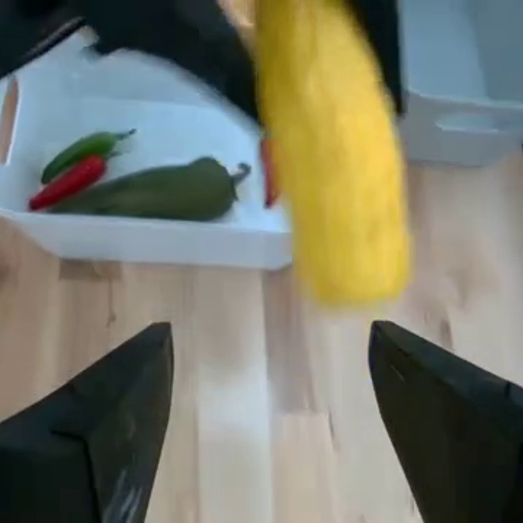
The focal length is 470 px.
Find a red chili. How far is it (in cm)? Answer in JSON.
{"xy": [84, 173], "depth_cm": 30.5}
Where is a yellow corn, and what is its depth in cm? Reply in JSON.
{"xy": [327, 106], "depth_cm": 13.1}
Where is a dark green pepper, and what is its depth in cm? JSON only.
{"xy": [98, 144], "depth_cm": 31.6}
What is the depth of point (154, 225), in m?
0.235
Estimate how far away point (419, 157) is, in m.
0.355
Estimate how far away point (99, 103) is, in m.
0.337
